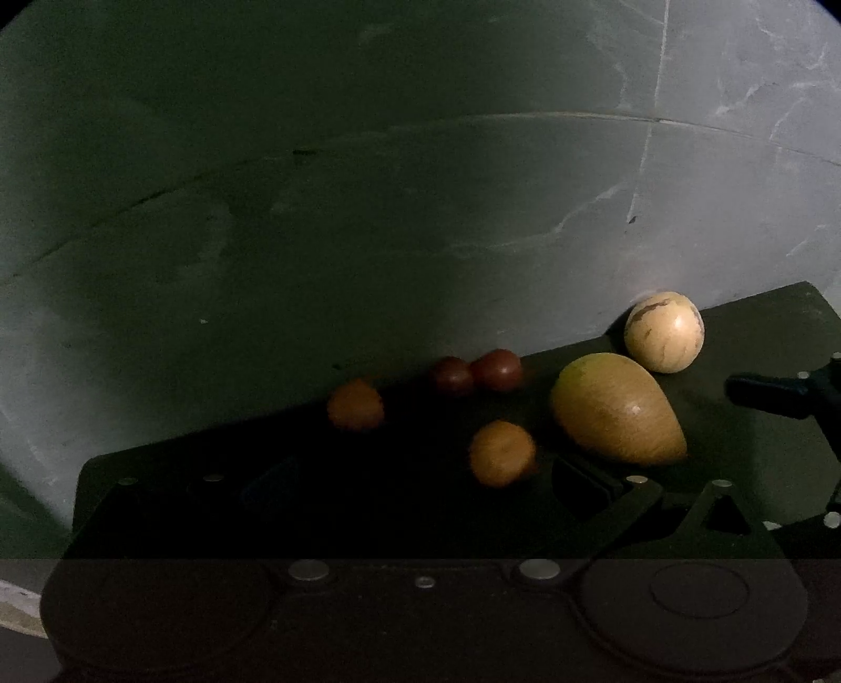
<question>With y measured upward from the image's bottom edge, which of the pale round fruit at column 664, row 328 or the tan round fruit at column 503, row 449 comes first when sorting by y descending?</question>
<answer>the pale round fruit</answer>
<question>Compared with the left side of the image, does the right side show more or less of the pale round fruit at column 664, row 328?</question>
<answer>more</answer>
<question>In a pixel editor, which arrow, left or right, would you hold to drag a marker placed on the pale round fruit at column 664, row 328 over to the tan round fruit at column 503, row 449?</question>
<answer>left</answer>
